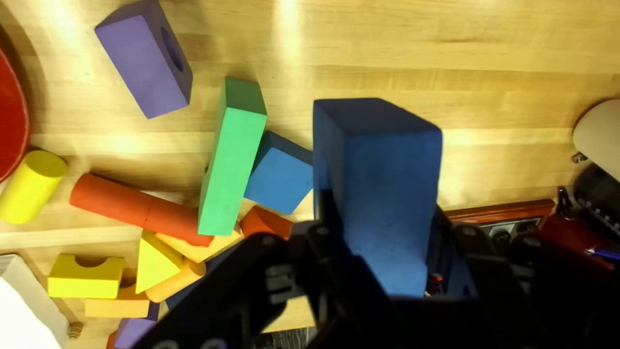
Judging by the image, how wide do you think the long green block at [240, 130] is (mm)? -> about 38 mm
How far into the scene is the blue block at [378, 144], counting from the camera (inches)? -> about 5.0 in
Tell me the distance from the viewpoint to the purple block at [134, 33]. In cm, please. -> about 25.4 cm
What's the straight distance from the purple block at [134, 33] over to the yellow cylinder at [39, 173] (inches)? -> about 7.5 in
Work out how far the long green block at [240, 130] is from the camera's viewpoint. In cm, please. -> about 31.6 cm
